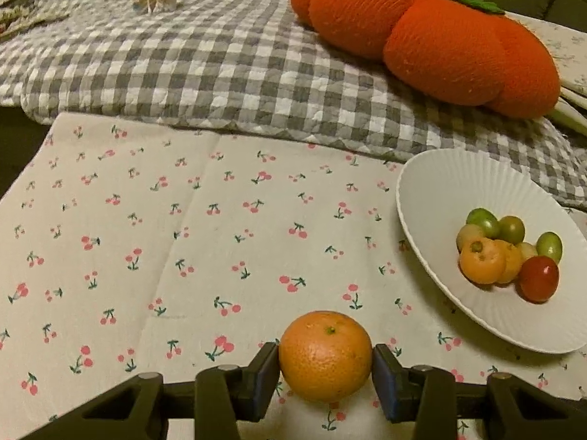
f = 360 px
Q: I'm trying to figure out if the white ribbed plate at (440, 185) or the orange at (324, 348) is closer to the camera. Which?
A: orange
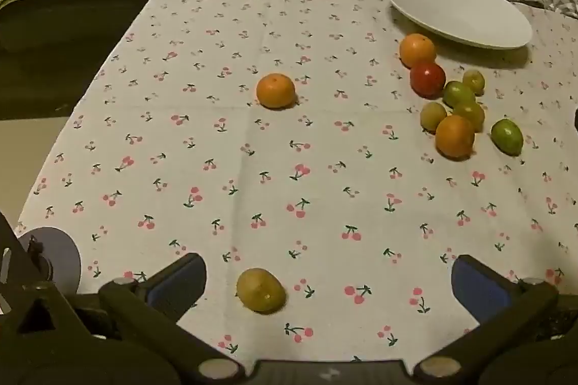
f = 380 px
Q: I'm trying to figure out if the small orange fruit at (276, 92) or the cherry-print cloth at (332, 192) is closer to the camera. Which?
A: cherry-print cloth
